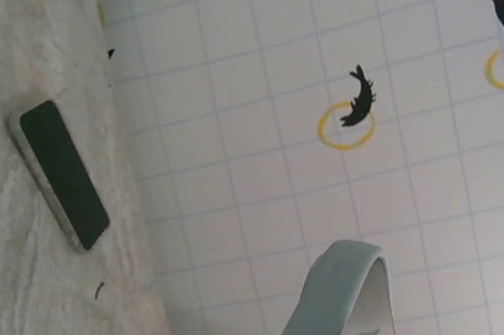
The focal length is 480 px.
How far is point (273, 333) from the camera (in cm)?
72.1
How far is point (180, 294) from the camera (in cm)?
73.2
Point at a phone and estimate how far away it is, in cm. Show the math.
Location: (39, 129)
Edges: (27, 107), (94, 241)
Apparent size = √((94 − 27)² + (241 − 107)²) = 150 px
True size ≈ 14.5 cm
Distance = focal length × true size / apparent size = 480 × 14.5 / 150 = 46.4 cm
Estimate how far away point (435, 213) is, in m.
0.674
